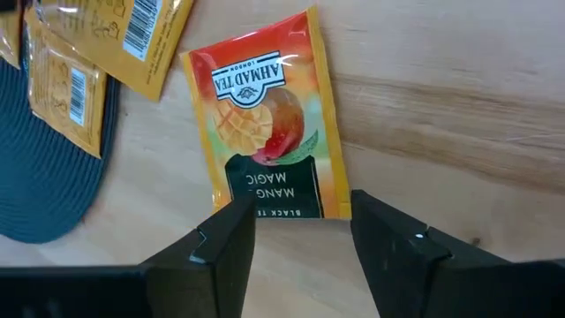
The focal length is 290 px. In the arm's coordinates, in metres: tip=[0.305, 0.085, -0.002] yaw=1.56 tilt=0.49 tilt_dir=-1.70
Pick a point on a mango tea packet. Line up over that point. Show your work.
Mango tea packet: pixel (268, 128)
Going straight down, the gripper lands at: (312, 201)
Error right in the image ≈ -0.019 m
Error up in the image ≈ 0.027 m
Image right, in the arm's axes = (cos(yaw), sin(yaw)) = (cos(1.56), sin(1.56)) = (0.011, 1.000)
Image up, in the arm's axes = (-sin(yaw), cos(yaw)) = (-1.000, 0.011)
Move = error right × image right + error up × image up = -0.019 × (0.011, 1.000) + 0.027 × (-1.000, 0.011) = (-0.027, -0.019) m
Target = tip + move = (0.305, 0.085) + (-0.027, -0.019) = (0.278, 0.066) m
Length of the move = √((-0.027)² + (-0.019)²) = 0.033 m
Lined up before the move (within 0.02 m)? 0.033 ≥ 0.02, so no
